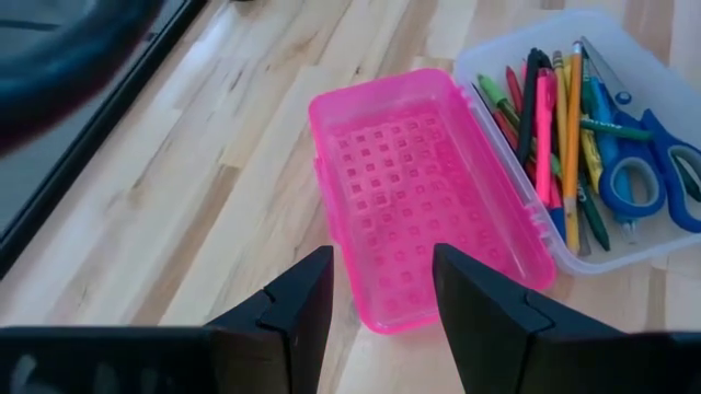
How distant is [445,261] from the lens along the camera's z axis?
0.303 ft

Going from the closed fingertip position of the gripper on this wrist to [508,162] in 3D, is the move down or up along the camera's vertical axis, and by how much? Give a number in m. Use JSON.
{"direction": "up", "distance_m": 0.049}

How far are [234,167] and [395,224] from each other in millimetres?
187

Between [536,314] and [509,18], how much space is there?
40.1 centimetres

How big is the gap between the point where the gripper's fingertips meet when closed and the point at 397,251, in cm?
18.7

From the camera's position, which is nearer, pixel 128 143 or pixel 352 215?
pixel 352 215

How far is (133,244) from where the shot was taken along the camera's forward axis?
368mm

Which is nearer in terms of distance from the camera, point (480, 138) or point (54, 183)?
point (480, 138)

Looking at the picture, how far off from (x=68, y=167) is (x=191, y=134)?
6.49 inches

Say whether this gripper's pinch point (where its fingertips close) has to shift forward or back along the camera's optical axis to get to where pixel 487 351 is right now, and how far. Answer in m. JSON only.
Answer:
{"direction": "back", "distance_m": 0.038}

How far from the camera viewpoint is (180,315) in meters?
0.317

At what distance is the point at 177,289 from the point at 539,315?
1.108 feet

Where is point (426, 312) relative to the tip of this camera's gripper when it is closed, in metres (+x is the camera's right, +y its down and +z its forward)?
(0.045, 0.065, 0.156)

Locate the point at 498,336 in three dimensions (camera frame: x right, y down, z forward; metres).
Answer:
(0.028, 0.026, 0.067)

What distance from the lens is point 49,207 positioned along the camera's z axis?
0.422 metres

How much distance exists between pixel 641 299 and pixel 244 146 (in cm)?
37.0

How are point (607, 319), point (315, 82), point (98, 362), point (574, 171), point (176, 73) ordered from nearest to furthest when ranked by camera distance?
point (98, 362), point (607, 319), point (574, 171), point (315, 82), point (176, 73)

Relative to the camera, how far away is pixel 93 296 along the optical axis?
35.2 cm

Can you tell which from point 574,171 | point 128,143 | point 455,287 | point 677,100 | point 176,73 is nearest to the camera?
point 455,287

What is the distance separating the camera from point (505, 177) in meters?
0.279

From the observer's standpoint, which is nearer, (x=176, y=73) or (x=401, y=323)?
(x=401, y=323)

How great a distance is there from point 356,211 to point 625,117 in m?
0.230

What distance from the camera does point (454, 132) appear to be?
1.074 ft

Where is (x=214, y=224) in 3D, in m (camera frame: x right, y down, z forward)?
(-0.138, 0.024, 0.352)

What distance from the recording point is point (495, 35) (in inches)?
14.50

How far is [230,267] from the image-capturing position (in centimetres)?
32.6

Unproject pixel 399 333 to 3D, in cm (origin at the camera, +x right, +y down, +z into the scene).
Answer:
(3.4, 9.9, 26.5)
